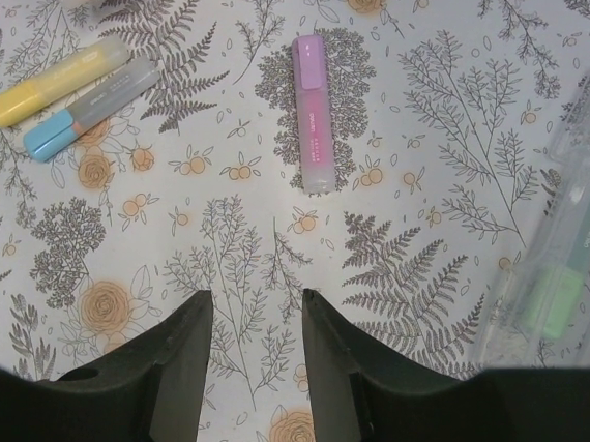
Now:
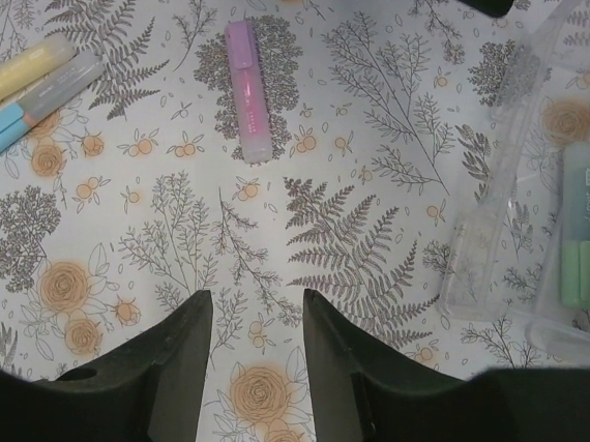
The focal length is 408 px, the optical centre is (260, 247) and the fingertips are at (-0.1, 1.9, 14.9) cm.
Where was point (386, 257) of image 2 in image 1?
[449, 309]
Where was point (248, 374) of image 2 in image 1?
[290, 418]
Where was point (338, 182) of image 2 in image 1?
[404, 222]
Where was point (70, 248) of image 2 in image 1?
[113, 268]
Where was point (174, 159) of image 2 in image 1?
[227, 182]
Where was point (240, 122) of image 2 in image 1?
[301, 147]
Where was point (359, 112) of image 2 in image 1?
[433, 145]
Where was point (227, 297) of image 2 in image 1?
[274, 335]
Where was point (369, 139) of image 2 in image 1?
[441, 177]
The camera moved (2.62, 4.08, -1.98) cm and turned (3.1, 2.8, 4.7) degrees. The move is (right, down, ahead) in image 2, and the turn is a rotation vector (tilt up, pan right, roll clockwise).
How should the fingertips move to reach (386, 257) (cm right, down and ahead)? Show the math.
In image 1: (449, 309)
Lens distortion: small
Without the rotation = (449, 309) rotated by (-3.1, -2.8, -4.7) degrees = (432, 315)
Shift in y = 315 - 257 = 58 px
Pixels from centre = 315 - 247 = 68 px
Depth = (focal length × move down - pixels from centre × move ahead) / shift = (408 × 4.08 - 68 × (-1.98)) / 58 = (1664.64 - (-134.64)) / 58 = 1799.28 / 58 = 31.0 cm
Right of the camera = (x - centre x) × depth / focal length = (386 - 260) × 31.0 / 408 = 9.6 cm
Down from the camera = (y - centre y) × depth / focal length = (257 - 247) × 31.0 / 408 = 0.8 cm
Offset = (right, down, depth) - fingertips = (9.6, 0.8, 31.0) - (-0.1, 1.9, 14.9) = (9.7, -1.1, 16.1) cm
If I closed now, would that point be between the fingertips? no
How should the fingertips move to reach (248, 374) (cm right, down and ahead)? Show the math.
In image 1: (290, 418)
Lens distortion: small
Without the rotation = (290, 418) rotated by (-3.1, -2.8, -4.7) degrees = (286, 442)
Shift in y = 442 - 374 = 68 px
Pixels from centre = 442 - 247 = 195 px
Depth = (focal length × move down - pixels from centre × move ahead) / shift = (408 × 4.08 - 195 × (-1.98)) / 68 = (1664.64 - (-386.1)) / 68 = 2050.74 / 68 = 30.2 cm
Right of the camera = (x - centre x) × depth / focal length = (248 - 260) × 30.2 / 408 = -0.9 cm
Down from the camera = (y - centre y) × depth / focal length = (374 - 247) × 30.2 / 408 = 9.4 cm
Offset = (right, down, depth) - fingertips = (-0.9, 9.4, 30.2) - (-0.1, 1.9, 14.9) = (-0.8, 7.5, 15.3) cm
If I closed now, would that point be between the fingertips? no
